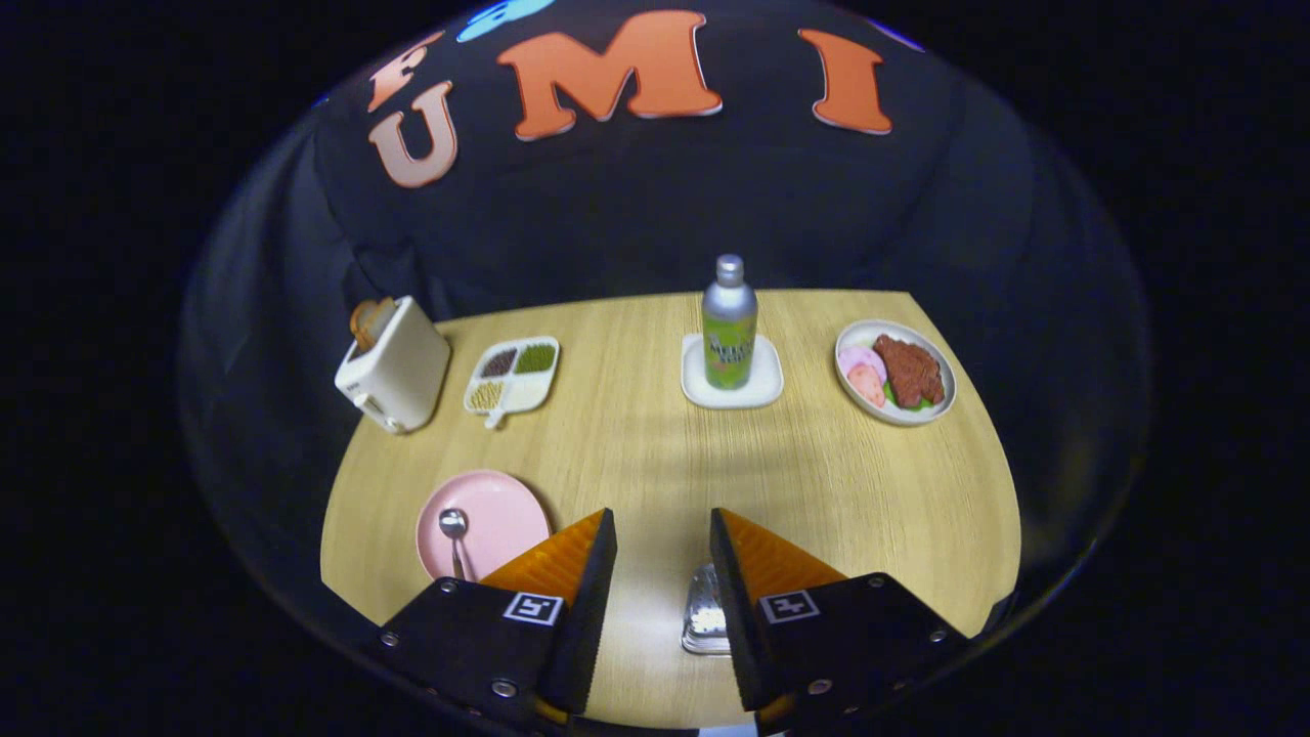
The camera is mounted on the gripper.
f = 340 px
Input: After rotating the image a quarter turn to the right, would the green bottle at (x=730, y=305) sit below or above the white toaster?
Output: below
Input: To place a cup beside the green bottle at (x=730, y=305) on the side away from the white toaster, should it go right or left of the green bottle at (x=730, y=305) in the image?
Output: right
